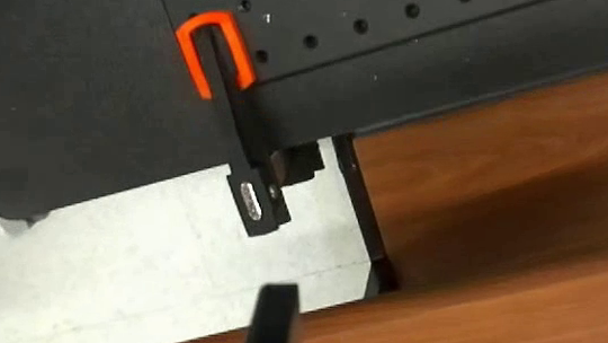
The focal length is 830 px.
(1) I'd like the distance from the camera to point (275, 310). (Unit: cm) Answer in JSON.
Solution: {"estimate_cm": 14.2}
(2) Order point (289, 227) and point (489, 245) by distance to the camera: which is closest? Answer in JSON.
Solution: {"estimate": "point (489, 245)"}
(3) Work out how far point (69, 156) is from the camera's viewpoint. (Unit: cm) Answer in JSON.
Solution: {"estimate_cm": 45.8}
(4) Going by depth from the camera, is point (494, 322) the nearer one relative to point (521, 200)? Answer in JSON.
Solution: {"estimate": true}
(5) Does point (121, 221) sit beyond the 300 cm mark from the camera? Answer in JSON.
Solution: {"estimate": false}
